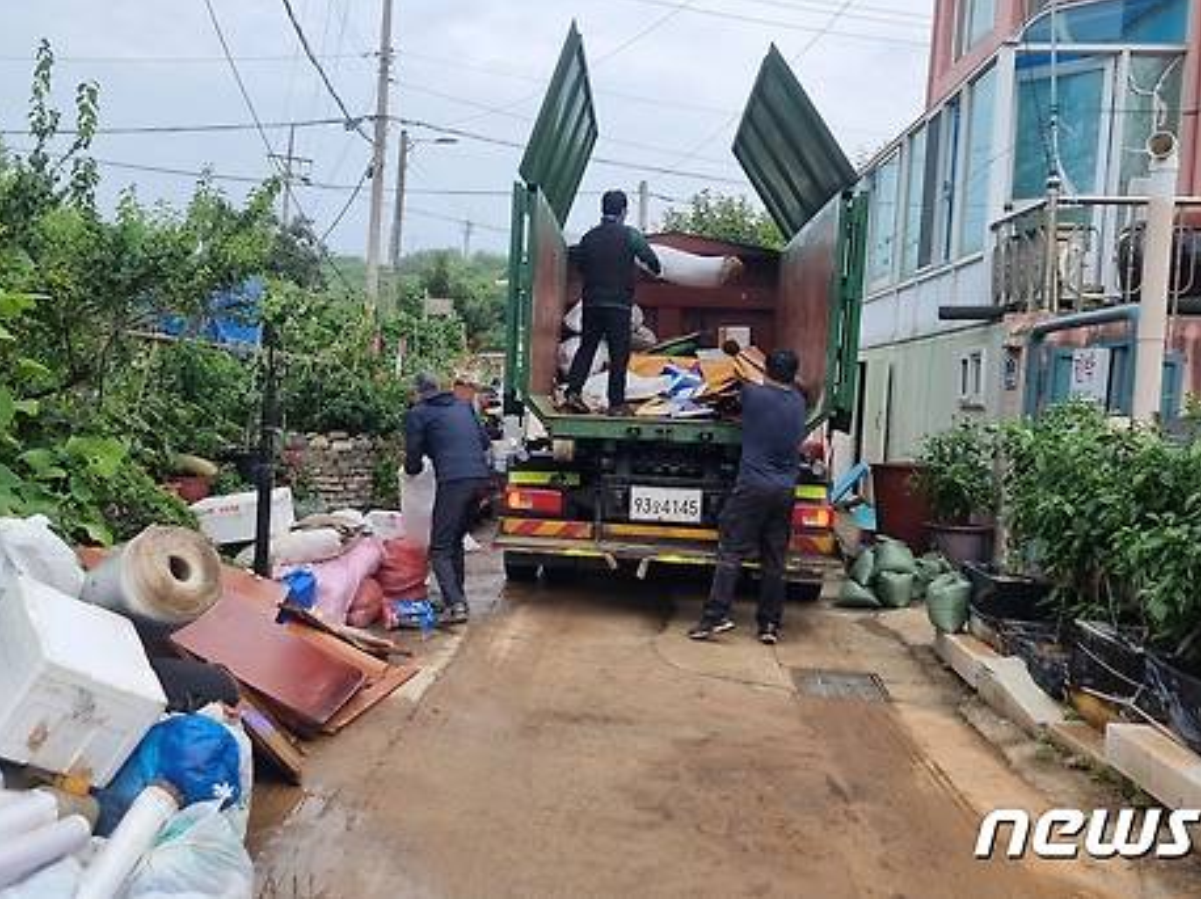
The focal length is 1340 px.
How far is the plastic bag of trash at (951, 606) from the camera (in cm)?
749.6
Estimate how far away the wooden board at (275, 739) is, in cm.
472.3
